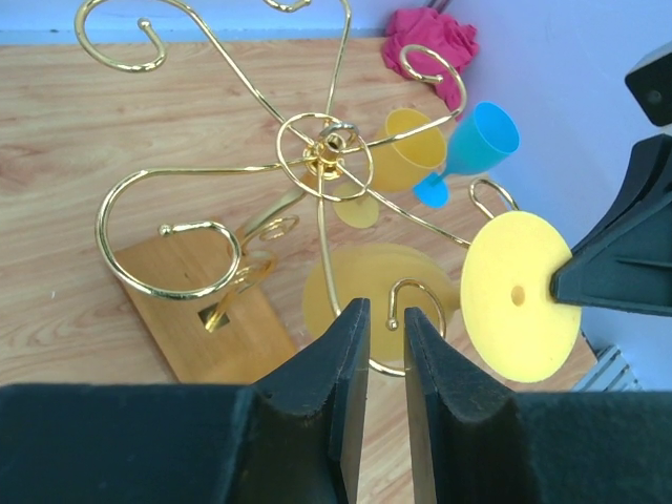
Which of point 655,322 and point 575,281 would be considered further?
point 655,322

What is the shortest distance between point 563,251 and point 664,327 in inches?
26.78

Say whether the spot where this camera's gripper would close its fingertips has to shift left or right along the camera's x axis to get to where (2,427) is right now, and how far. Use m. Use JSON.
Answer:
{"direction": "left", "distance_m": 0.040}

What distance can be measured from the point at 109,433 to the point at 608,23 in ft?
2.69

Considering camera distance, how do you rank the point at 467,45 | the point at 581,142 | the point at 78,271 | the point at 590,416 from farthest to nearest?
the point at 467,45 → the point at 581,142 → the point at 78,271 → the point at 590,416

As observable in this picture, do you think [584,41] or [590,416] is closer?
[590,416]

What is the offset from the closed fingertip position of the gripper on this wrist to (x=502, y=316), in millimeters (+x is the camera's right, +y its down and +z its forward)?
(54, 7, 37)

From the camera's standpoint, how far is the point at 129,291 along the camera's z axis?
18.63 inches

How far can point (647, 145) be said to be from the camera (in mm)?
235

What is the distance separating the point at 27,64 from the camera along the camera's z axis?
54.4 cm

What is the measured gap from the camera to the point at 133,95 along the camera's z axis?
0.58 metres

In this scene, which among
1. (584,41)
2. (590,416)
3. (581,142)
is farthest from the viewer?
(581,142)

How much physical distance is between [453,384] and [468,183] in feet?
2.44

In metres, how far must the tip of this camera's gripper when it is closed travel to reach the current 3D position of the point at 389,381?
0.44

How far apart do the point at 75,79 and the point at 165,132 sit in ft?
0.36

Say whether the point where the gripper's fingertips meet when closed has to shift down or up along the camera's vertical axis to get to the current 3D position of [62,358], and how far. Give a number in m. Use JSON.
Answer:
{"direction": "down", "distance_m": 0.078}

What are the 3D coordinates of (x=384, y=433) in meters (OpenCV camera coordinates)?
(0.059, 0.217, 0.536)

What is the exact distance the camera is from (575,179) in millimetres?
751

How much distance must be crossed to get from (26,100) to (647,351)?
3.164ft

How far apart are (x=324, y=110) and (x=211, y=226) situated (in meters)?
0.29

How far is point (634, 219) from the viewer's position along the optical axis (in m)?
0.20

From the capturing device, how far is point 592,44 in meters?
0.66

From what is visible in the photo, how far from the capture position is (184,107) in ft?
1.99

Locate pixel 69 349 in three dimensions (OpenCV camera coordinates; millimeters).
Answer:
(-246, 91, 449)

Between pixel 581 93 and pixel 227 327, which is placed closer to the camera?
pixel 227 327

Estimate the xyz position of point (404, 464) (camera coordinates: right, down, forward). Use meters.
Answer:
(0.083, 0.253, 0.529)

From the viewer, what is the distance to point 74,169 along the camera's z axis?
1.698 feet
